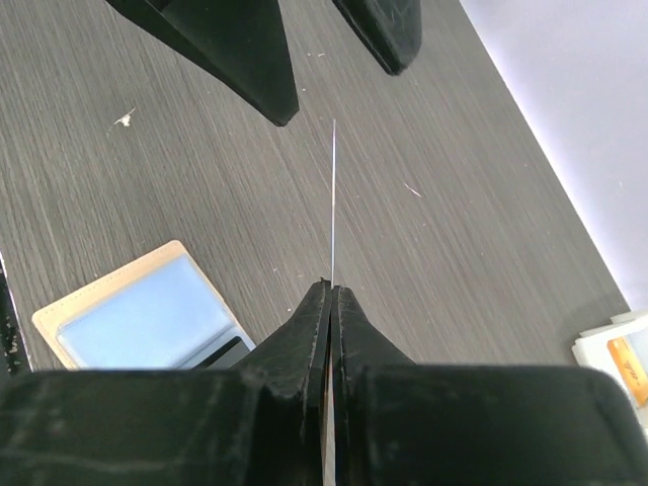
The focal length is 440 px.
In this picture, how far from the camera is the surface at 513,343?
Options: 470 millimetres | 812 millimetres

470 millimetres

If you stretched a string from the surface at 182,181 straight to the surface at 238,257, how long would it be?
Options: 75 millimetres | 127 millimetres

75 millimetres

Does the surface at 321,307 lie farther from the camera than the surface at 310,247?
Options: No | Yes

No

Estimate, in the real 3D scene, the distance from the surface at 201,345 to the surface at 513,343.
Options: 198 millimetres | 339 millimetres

339 millimetres

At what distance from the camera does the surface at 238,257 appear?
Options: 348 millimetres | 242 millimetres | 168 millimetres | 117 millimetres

348 millimetres

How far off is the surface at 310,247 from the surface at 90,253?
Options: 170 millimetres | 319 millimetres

170 millimetres

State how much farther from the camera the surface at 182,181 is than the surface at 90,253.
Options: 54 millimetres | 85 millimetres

54 millimetres

